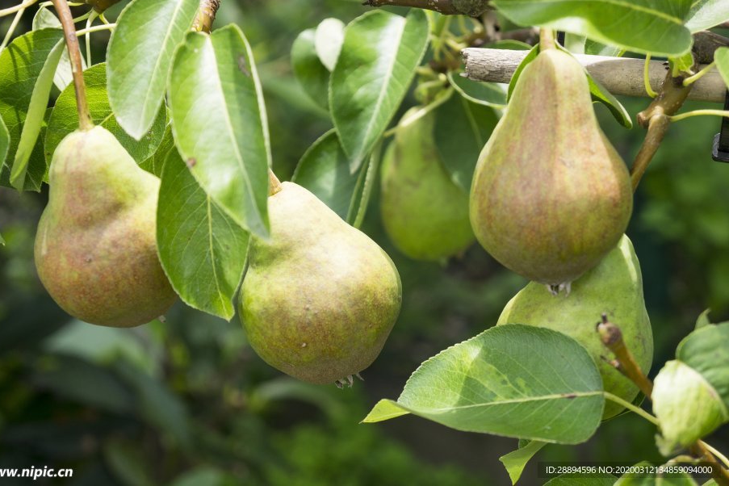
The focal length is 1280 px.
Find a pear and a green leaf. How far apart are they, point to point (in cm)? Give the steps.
Pear: pixel (550, 178), depth: about 48.6 cm
Green leaf: pixel (509, 387), depth: about 50.3 cm
Offset across the image: about 8.3 cm
Depth offset = 50.3 - 48.6 = 1.7 cm
Total distance = sqrt(offset across the image^2 + depth offset^2) = sqrt(8.3^2 + 1.7^2) = 8.5 cm
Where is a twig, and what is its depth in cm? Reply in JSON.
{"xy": [68, 24], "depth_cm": 49.8}
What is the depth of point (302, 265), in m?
0.52
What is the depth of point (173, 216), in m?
0.51
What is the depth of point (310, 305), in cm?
51.1
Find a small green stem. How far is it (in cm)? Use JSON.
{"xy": [10, 30], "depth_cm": 54.2}
